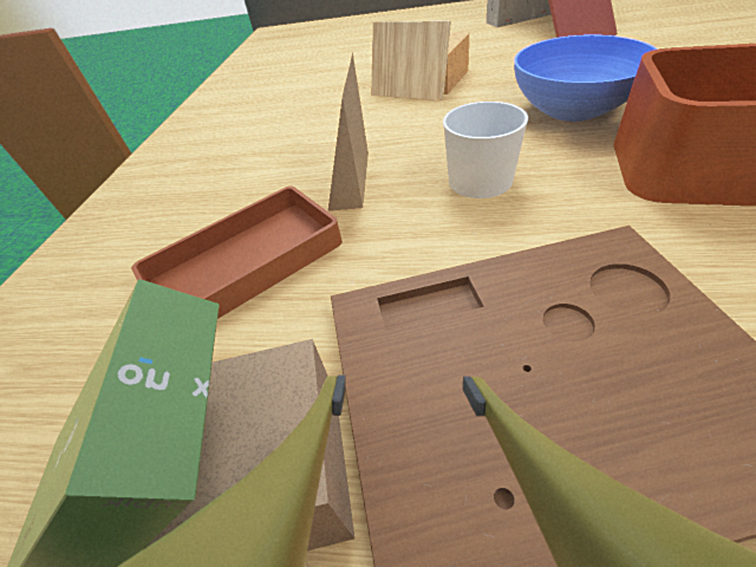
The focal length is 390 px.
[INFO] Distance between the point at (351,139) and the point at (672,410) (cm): 25.0
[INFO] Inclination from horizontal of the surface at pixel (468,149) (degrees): 85
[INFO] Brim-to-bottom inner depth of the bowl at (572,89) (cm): 4.1
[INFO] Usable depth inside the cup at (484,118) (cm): 4.7
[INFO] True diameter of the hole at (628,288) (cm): 4.0
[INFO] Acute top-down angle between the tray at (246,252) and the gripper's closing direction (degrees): 39
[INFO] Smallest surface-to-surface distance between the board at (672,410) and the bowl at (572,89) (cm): 14.1
